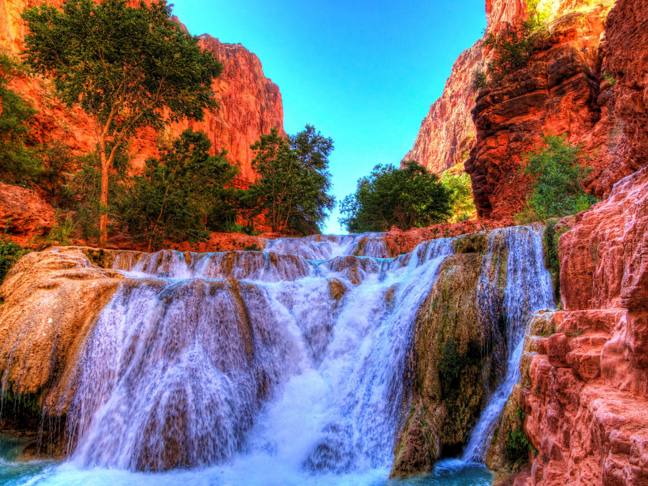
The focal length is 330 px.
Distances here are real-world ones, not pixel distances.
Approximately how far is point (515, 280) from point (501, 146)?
15.2 meters

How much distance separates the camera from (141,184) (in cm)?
1564

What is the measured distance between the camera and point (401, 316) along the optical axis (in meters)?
7.92

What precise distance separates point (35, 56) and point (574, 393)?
19.4 meters

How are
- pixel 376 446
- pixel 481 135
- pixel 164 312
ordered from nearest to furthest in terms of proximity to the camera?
pixel 376 446
pixel 164 312
pixel 481 135

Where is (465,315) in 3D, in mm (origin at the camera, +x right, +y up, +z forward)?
(2892, -1495, 6913)

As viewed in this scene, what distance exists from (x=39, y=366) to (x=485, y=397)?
28.2 ft

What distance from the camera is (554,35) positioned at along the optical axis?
1883 centimetres

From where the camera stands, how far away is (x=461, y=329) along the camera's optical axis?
22.2 feet

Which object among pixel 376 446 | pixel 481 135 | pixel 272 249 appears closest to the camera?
pixel 376 446

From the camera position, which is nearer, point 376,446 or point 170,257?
point 376,446

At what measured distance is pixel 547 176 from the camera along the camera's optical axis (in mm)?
13563

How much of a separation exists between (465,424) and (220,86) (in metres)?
53.3

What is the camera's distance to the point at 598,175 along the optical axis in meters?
12.7

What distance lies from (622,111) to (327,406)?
701 centimetres

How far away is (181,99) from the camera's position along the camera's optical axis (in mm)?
15512

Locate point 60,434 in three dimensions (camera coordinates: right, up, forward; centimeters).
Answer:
(-485, -351, 600)

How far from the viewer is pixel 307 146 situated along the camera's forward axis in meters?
26.3

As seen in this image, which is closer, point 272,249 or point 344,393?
point 344,393

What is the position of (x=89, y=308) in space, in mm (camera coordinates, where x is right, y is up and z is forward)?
(-5170, -1441, 7223)

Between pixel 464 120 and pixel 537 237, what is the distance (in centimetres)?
6942

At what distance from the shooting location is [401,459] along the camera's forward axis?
5.59 metres
